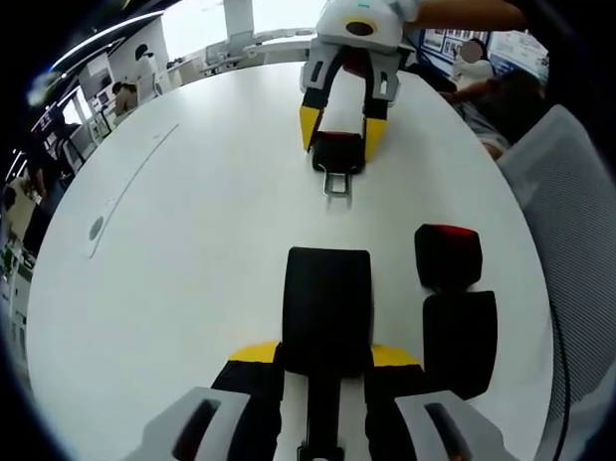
What's the depth to the point at (485, 158)?

23.2 cm

How much distance separates the camera from the point at (150, 162)?

24.9 cm

what depth is the point at (401, 317) at

12.7 cm

Is the point at (267, 325) nearer to the camera than the point at (271, 120), or the other way round?

the point at (267, 325)

What depth would a depth sensor at the camera report for the point at (242, 286)?

14.4 cm

